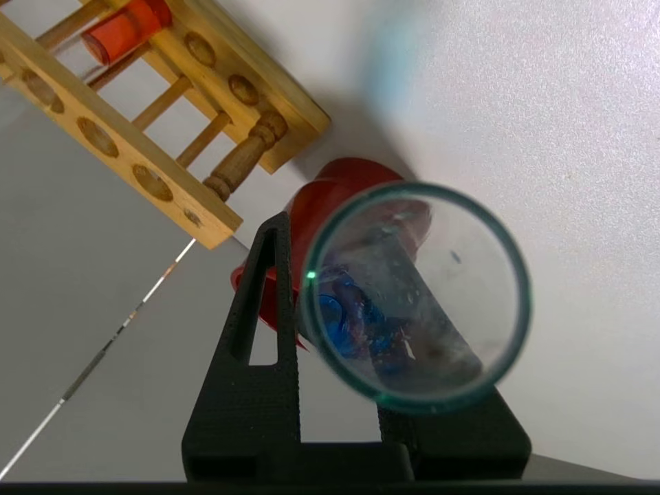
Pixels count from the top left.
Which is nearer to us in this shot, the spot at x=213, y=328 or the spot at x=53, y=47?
the spot at x=53, y=47

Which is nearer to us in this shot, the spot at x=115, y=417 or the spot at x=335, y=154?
the spot at x=335, y=154

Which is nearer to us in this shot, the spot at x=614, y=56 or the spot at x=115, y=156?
the spot at x=614, y=56

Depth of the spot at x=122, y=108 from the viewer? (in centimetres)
around 33.3 cm

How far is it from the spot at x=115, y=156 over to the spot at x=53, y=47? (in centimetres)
around 7.2 cm

